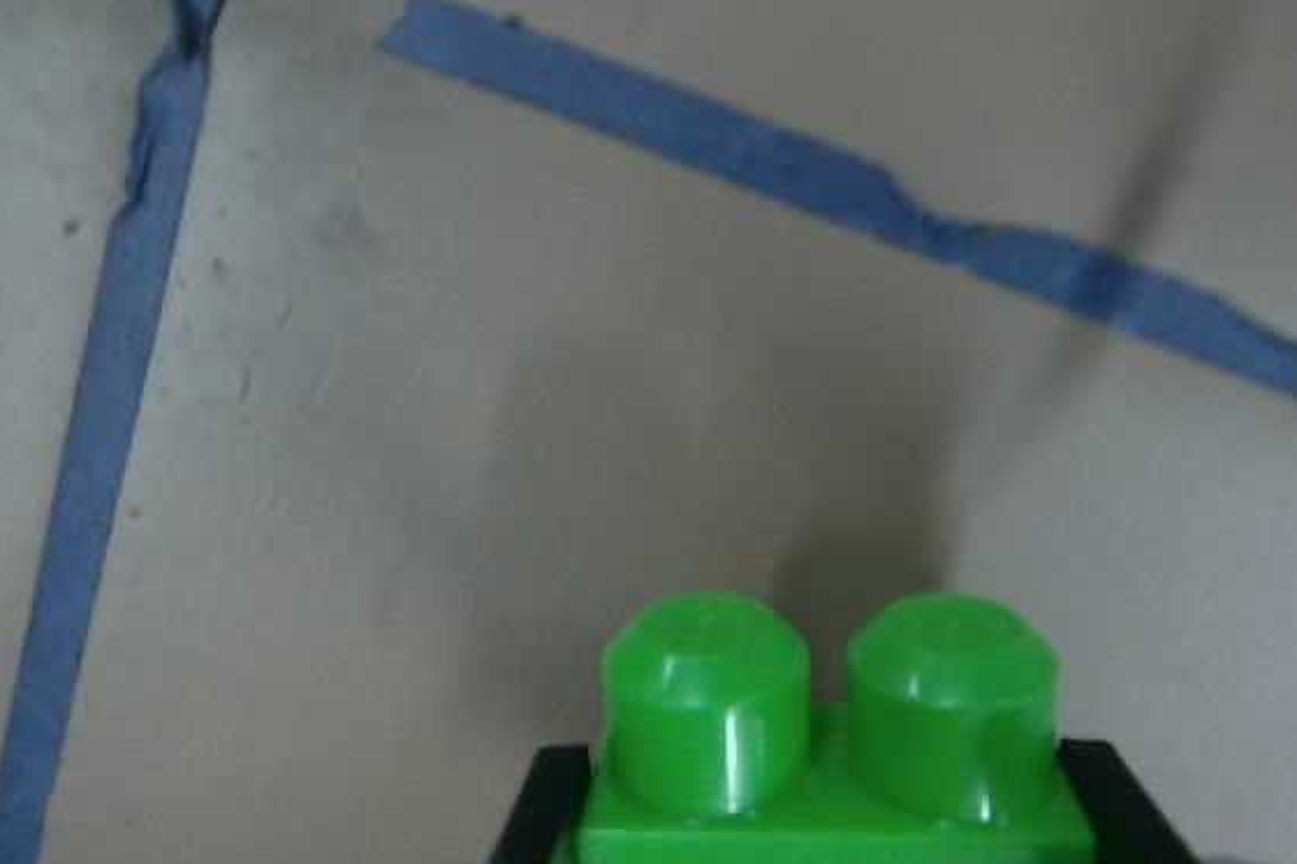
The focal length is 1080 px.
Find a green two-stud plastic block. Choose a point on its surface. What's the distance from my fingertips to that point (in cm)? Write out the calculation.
Where the fingertips would meet: pixel (821, 795), depth ≈ 16.0 cm
Green two-stud plastic block: pixel (904, 823), depth ≈ 12.8 cm
Ahead = object depth - fingertip depth = 12.8 - 16.0 = -3.2 cm
Right of the fingertips ≈ 0.7 cm
Down from the fingertips ≈ -0.8 cm
Distance = √(ahead² + right² + down²) = √((-3.2)² + 0.7² + (-0.8)²) = 3.4 cm
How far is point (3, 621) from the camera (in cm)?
18.0
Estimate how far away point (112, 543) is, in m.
0.175
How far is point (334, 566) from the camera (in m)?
0.175
